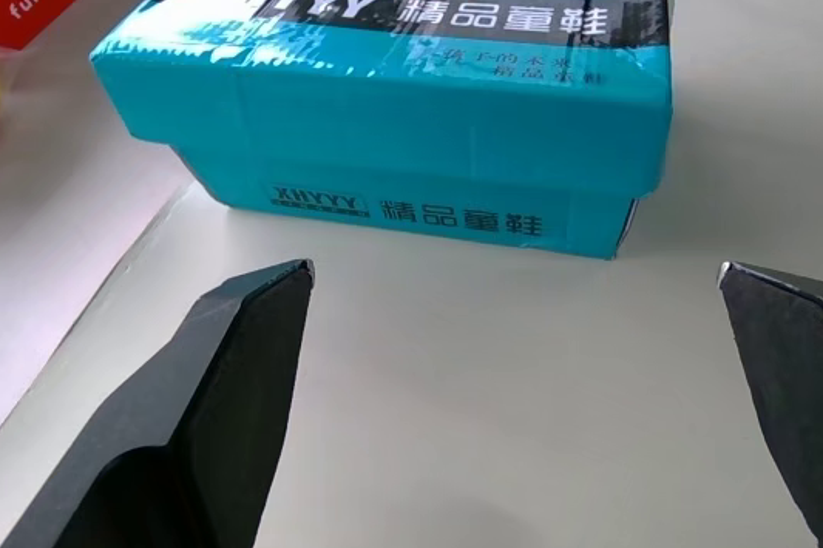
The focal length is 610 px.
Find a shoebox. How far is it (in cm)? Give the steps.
Location: (391, 51)
Edges: (92, 68), (672, 99)
Apparent span = √((672 − 92)² + (99 − 68)²) = 581 px
Real span ≈ 20.7 cm
Depth = focal length × real span / apparent span = 610 × 20.7 / 581 = 21.7 cm
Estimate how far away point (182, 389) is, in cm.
6.4
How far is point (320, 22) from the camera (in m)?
0.22
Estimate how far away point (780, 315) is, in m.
0.09
